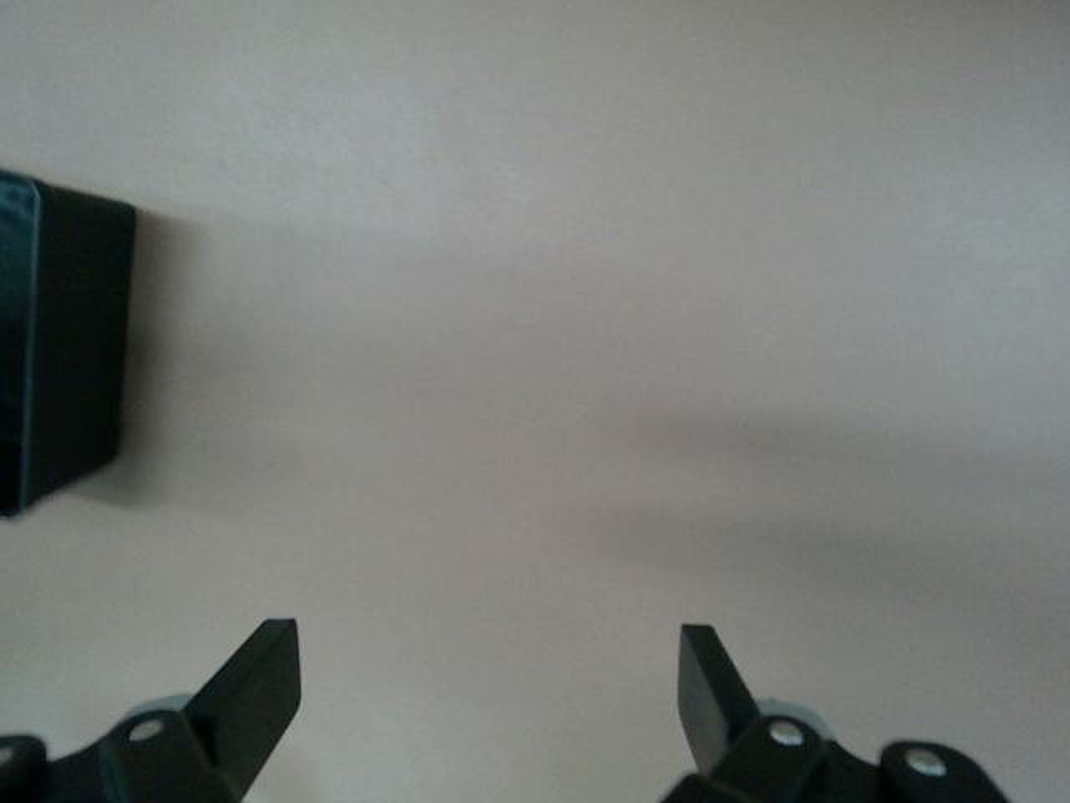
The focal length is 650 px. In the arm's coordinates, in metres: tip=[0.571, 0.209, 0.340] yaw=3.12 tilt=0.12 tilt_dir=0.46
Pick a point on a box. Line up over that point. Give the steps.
Box: at (61, 333)
Going straight down, the gripper lands at: (569, 405)
Gap right in the image: about -0.349 m
Gap up in the image: about 0.063 m
Image right, in the arm's axes = (cos(yaw), sin(yaw)) = (cos(3.12), sin(3.12)) = (-1.000, 0.022)
Image up, in the arm's axes = (-sin(yaw), cos(yaw)) = (-0.022, -1.000)
Move = gap right * image right + gap up * image up = -0.349 * (-1.000, 0.022) + 0.063 * (-0.022, -1.000) = (0.348, -0.071) m
New position = tip + move = (0.571, 0.209) + (0.348, -0.071) = (0.919, 0.138) m
Distance to move = sqrt(0.348^2 + (-0.071)^2) = 0.355 m
Already lined up (within 0.02 m)? 0.355 >= 0.02, so no
